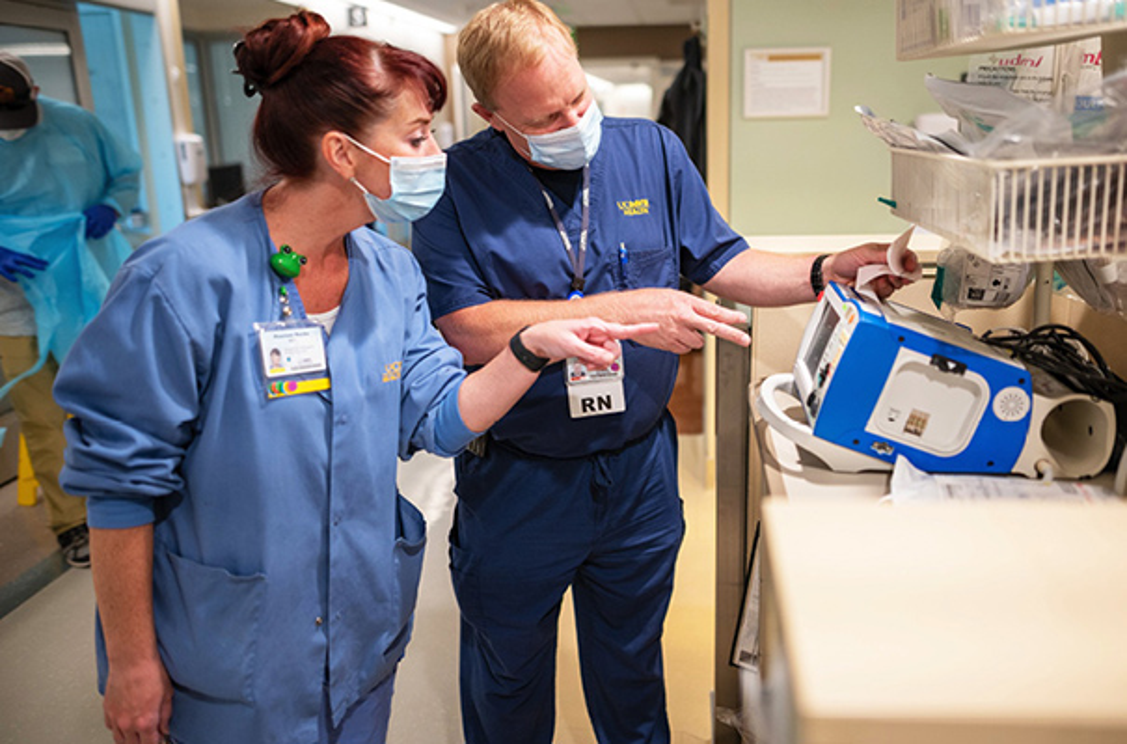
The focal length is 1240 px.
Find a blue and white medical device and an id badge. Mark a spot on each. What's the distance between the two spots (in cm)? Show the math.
Blue and white medical device: pixel (930, 399), depth ~ 173.0 cm
Id badge: pixel (293, 357), depth ~ 165.6 cm
Offset across the image ~ 87.6 cm
Depth offset = 173.0 - 165.6 = 7.4 cm
Distance = sqrt(offset across the image**2 + depth offset**2) = sqrt(87.6**2 + 7.4**2) = 87.9 cm
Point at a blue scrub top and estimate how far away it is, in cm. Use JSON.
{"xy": [539, 267], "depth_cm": 202.9}
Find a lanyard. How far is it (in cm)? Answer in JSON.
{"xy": [565, 234], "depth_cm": 204.1}
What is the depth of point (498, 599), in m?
2.096
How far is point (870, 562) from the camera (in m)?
1.294
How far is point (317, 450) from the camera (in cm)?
167.7
